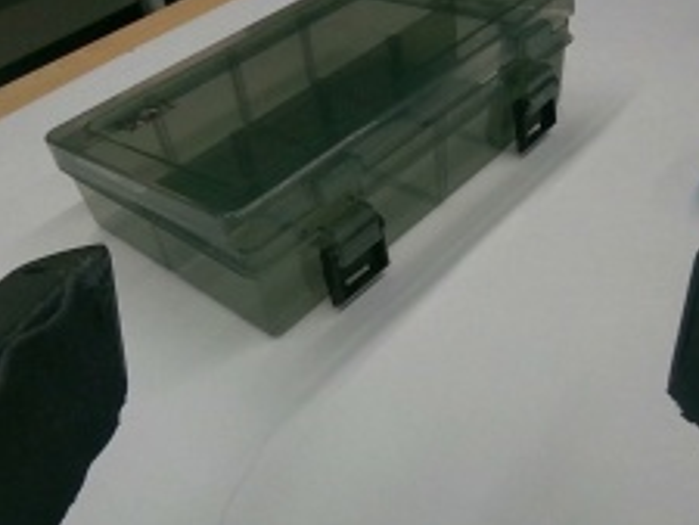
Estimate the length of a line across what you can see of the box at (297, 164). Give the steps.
True size ≈ 20.7 cm
Edge pixels: (140, 247), (566, 24)
Size in the image = sqrt((566 - 140)^2 + (247 - 24)^2) = 481 px
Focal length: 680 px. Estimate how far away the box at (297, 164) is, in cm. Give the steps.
Distance from the camera = focal length * true size / size in the image = 680 * 20.7 / 481 = 29.3 cm
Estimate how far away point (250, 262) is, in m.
0.217
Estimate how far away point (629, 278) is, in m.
0.240
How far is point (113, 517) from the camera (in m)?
0.197
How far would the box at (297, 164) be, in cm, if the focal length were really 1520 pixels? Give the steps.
Distance from the camera = focal length * true size / size in the image = 1520 * 20.7 / 481 = 65.4 cm
